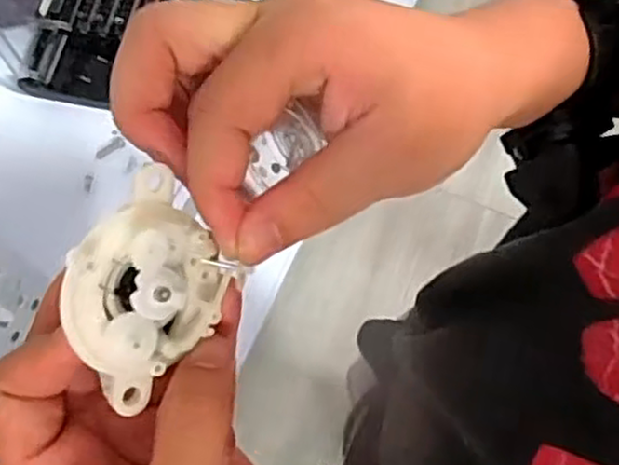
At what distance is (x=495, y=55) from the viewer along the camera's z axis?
248 mm

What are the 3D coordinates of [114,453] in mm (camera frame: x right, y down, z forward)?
(-63, 70, 241)

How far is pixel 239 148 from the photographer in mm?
209

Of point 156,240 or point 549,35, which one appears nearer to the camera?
point 156,240

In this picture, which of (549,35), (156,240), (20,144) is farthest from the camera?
(20,144)

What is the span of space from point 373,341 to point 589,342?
0.329 metres

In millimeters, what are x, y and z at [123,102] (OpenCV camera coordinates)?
(-56, -39, 213)

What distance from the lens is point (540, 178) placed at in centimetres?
29.9

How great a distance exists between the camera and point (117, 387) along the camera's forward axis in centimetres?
22.2

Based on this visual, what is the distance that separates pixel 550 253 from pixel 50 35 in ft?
1.419

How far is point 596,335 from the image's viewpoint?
271 millimetres

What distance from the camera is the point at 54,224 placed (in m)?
0.564

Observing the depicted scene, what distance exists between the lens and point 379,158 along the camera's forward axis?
0.221 metres

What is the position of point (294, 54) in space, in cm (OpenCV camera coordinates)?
(-0.4, -5.2, 20.8)

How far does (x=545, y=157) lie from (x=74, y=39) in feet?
1.371

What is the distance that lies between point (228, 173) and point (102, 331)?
2.26 inches

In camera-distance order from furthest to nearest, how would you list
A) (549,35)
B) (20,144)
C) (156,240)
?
1. (20,144)
2. (549,35)
3. (156,240)

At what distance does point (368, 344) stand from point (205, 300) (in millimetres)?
389

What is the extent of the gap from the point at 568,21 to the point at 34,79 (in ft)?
1.364

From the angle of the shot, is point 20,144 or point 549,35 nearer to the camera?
point 549,35

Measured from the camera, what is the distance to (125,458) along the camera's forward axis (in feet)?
0.801

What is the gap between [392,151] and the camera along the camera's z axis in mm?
222
